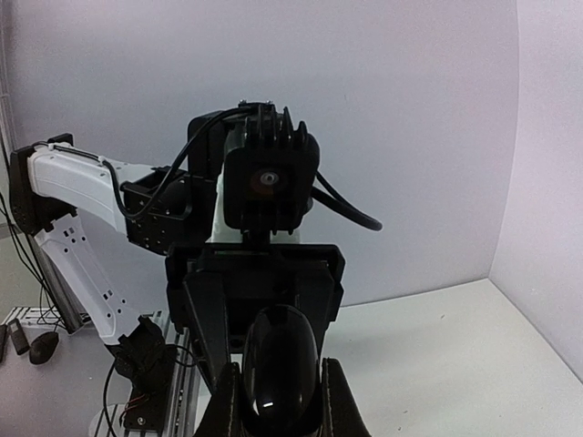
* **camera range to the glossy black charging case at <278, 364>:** 7.9 cm
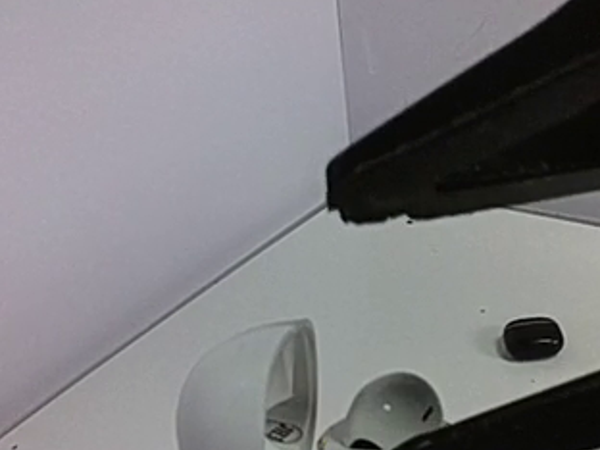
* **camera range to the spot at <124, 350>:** 66.3 cm
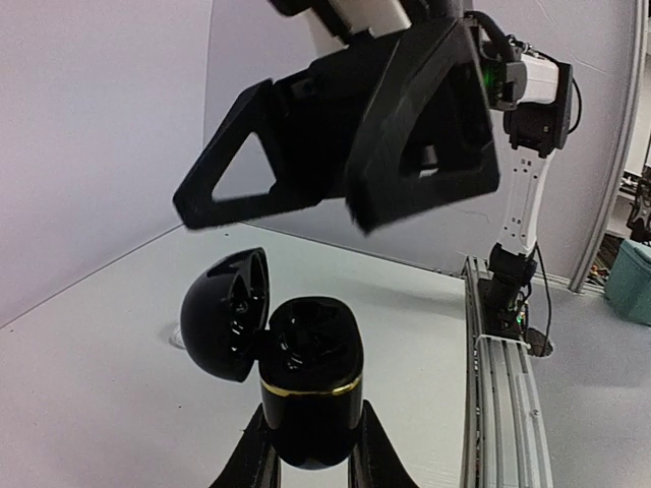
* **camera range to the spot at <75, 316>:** 47.8 cm
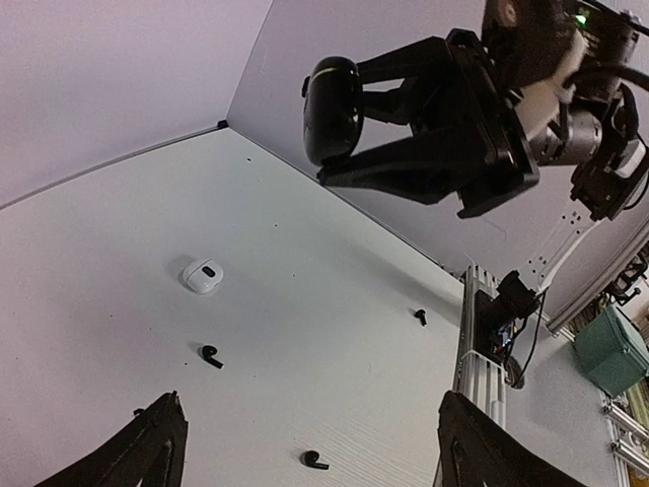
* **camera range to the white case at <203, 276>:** 43.6 cm
